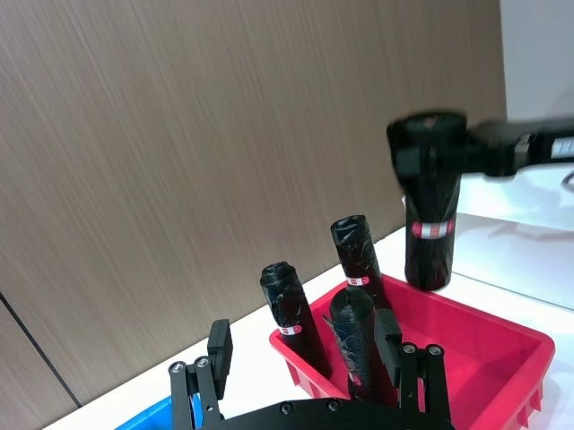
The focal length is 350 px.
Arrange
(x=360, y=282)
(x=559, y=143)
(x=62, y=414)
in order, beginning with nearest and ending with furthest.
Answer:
(x=559, y=143), (x=360, y=282), (x=62, y=414)

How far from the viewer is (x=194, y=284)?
1.843 feet

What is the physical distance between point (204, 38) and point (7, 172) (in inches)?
12.17

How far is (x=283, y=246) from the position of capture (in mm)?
623

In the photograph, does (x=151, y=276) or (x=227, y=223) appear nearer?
(x=151, y=276)

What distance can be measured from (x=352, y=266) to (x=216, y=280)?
24.7 cm

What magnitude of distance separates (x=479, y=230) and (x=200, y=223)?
398 mm

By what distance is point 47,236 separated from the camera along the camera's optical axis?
1.510 feet

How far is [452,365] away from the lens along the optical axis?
0.396 meters

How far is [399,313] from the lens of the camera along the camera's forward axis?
0.475 m

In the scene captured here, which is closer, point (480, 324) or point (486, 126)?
point (486, 126)

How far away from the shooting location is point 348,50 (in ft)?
1.990

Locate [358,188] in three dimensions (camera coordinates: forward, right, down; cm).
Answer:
(67.2, 13.3, -4.1)

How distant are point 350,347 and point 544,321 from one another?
290 mm

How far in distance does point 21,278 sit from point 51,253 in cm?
4.7

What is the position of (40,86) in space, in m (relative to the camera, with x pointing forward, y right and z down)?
(0.430, -0.304, -0.152)

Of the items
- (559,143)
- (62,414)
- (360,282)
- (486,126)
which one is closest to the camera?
(559,143)

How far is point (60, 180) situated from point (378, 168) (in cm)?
52.5

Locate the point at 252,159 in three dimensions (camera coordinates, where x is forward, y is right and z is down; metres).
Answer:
(0.568, -0.057, -0.081)

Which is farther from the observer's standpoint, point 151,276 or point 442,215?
point 151,276

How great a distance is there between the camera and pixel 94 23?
442 millimetres

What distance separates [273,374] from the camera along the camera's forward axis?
1.560 feet

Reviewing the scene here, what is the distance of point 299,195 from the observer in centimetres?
61.8
